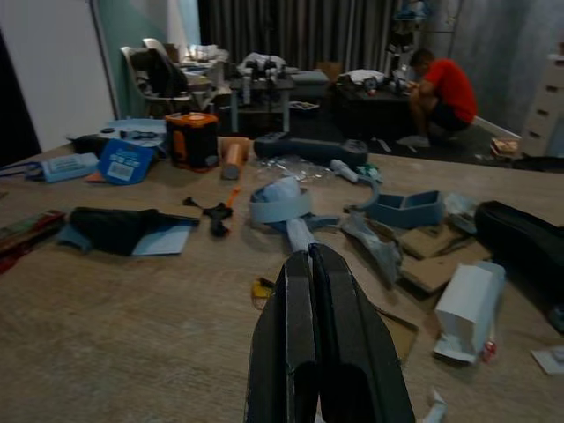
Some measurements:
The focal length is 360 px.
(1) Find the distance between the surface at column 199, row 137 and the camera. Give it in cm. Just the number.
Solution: 58
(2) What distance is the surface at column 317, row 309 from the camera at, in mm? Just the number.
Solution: 81
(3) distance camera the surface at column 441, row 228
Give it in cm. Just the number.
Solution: 43
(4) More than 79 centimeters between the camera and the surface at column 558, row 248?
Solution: No
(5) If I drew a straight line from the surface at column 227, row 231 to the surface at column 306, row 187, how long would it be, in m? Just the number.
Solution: 0.17
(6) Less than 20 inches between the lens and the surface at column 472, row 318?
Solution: Yes
